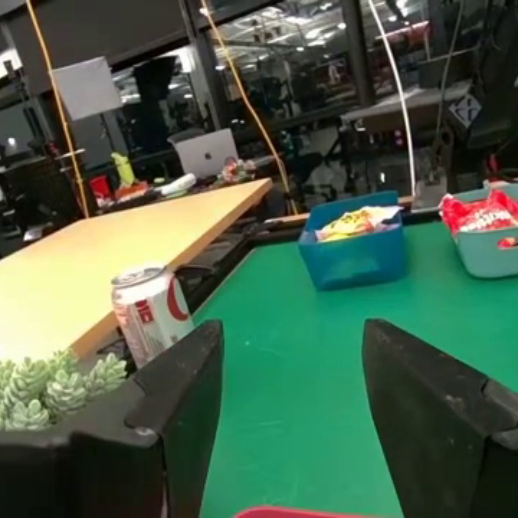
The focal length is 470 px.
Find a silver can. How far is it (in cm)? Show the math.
Position in the image: (147, 300)
Opposite edges: (119, 325), (183, 298)
Span in the image = sqrt((183 - 119)^2 + (325 - 298)^2) = 69 px
True span: about 6.3 cm
Depth = focal length * true span / span in the image = 470 * 6.3 / 69 = 42.9 cm
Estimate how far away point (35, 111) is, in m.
2.577
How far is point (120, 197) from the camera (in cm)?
230.1
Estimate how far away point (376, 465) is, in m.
0.309
